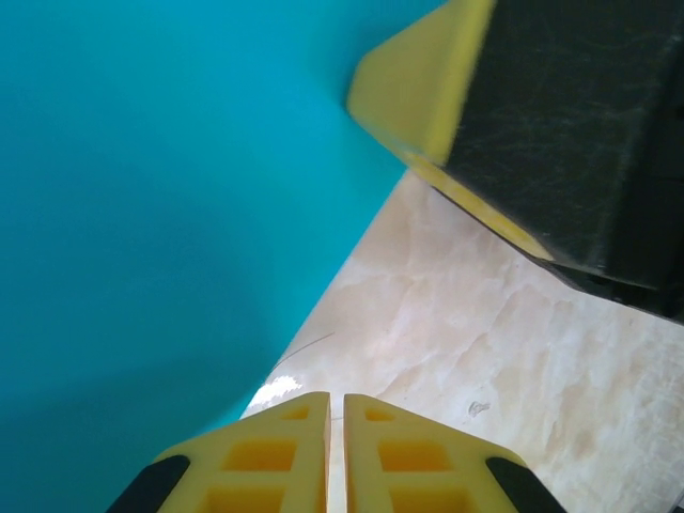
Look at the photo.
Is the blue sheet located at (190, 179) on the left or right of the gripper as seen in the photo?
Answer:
Left
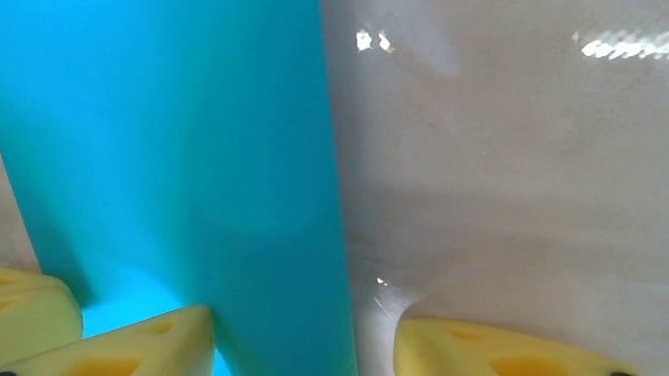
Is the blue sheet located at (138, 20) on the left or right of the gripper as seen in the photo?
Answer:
Left
